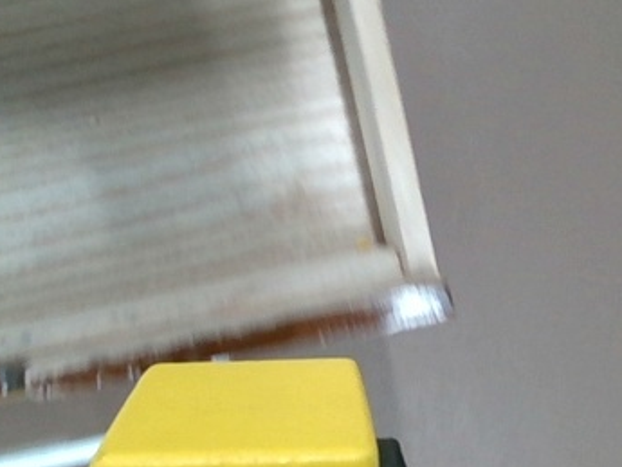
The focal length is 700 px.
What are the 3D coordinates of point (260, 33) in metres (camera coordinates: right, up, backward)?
(-0.021, 0.083, -0.287)

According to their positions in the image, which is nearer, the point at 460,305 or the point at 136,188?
the point at 136,188

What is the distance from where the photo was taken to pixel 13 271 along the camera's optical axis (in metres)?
0.29

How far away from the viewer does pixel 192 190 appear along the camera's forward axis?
0.29 metres

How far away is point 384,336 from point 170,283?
0.16m

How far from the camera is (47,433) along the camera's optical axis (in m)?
0.41

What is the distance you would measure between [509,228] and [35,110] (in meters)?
0.27

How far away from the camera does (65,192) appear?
11.37 inches

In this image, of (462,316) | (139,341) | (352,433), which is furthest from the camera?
(462,316)

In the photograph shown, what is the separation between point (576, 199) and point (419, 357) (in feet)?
0.43

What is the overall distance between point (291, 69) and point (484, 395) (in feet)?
0.76

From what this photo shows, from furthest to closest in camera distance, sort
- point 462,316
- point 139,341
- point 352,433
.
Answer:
1. point 462,316
2. point 139,341
3. point 352,433

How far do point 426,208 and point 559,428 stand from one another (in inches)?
5.91

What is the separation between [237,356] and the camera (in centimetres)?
23.0

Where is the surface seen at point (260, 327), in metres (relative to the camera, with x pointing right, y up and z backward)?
(-0.017, -0.030, -0.228)

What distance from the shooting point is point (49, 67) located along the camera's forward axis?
0.29 meters

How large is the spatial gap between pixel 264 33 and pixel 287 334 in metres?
0.13

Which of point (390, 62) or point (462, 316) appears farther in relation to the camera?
point (462, 316)

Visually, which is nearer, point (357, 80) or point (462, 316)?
point (357, 80)

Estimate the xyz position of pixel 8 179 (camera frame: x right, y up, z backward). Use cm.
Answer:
(-12.7, 2.3, -28.9)

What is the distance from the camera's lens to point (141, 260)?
0.29 meters

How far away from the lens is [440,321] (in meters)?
0.41

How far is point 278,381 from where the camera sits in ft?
0.49
